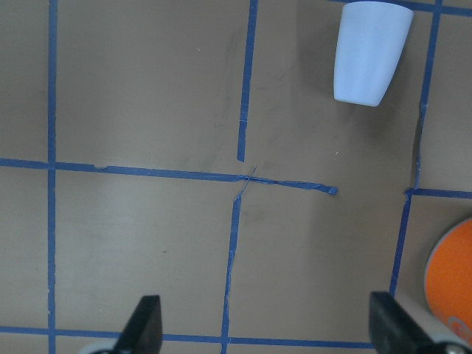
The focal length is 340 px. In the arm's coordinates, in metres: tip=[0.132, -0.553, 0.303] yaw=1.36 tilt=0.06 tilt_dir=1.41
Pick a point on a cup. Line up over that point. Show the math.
Cup: pixel (370, 51)
Going straight down, the gripper lands at: (234, 198)
Gap right in the picture ≈ 0.149 m
Gap up in the picture ≈ 0.172 m
Picture right, in the arm's axes = (cos(yaw), sin(yaw)) = (cos(1.36), sin(1.36)) = (0.209, 0.978)
Picture up, in the arm's axes = (-sin(yaw), cos(yaw)) = (-0.978, 0.209)
Move = gap right · picture right + gap up · picture up = 0.149 · (0.209, 0.978) + 0.172 · (-0.978, 0.209) = (-0.137, 0.182) m
New position = tip + move = (0.132, -0.553) + (-0.137, 0.182) = (-0.005, -0.371) m
Distance to move = √((-0.137)² + 0.182²) = 0.228 m
Lined up before the move (within 0.02 m)? 0.228 ≥ 0.02, so no
